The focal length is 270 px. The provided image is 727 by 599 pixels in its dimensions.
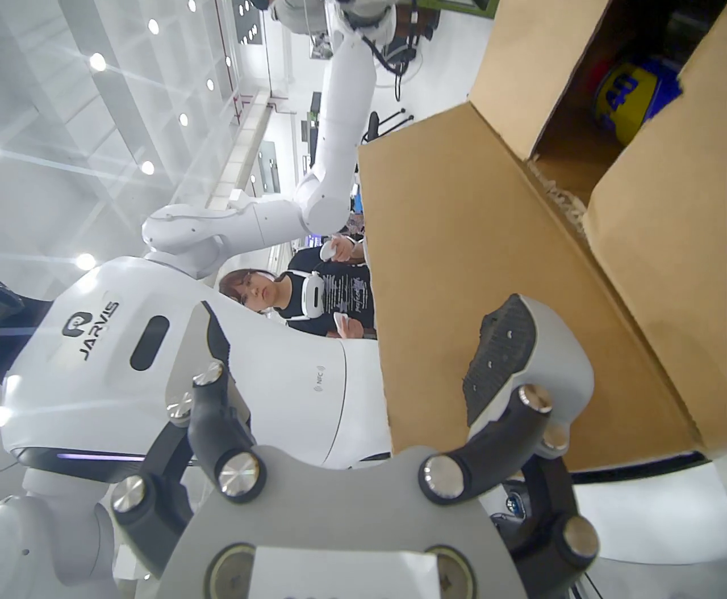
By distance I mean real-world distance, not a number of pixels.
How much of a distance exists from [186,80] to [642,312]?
22.367 ft

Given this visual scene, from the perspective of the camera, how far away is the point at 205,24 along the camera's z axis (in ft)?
15.619

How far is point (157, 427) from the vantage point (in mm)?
303

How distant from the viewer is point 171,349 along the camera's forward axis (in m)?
0.334

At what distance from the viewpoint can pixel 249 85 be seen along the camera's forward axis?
564.3 centimetres

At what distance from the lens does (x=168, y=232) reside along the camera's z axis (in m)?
0.464

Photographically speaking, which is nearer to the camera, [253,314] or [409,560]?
[409,560]

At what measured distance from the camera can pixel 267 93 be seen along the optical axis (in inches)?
222.21

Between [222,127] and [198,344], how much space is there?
7133 mm

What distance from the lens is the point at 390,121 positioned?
331.3 cm

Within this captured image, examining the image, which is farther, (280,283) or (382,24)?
(280,283)

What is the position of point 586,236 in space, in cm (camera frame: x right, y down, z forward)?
(12.2, -2.9, 13.3)

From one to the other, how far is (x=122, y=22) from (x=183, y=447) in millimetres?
6121

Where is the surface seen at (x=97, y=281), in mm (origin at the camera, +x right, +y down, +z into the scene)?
(-329, -15, 339)

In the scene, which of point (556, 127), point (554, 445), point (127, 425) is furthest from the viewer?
point (127, 425)

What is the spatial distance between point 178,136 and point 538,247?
6.421 metres

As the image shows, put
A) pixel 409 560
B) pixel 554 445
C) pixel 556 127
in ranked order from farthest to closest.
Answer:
pixel 556 127
pixel 554 445
pixel 409 560

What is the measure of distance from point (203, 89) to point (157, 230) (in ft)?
21.641

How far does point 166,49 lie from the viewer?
13.736 ft

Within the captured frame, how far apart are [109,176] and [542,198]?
5.541m

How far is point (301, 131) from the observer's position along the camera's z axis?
5661mm

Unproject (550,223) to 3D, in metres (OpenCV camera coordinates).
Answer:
(0.113, -0.039, 0.148)

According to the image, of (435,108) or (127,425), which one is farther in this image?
(435,108)
